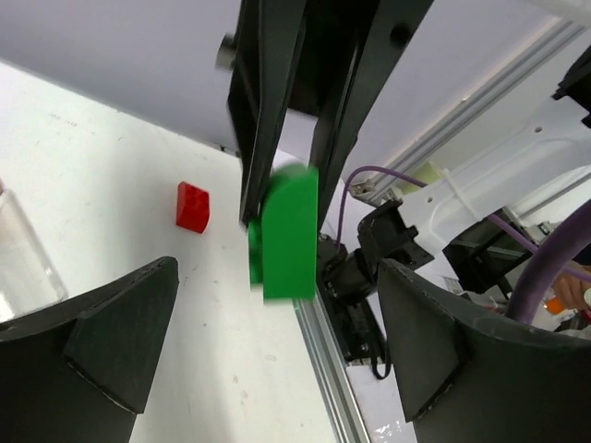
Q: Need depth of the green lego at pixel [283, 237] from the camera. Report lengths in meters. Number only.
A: 0.131
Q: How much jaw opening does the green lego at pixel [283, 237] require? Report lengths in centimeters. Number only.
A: 2.5
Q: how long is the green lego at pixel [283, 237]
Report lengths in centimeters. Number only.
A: 4.9
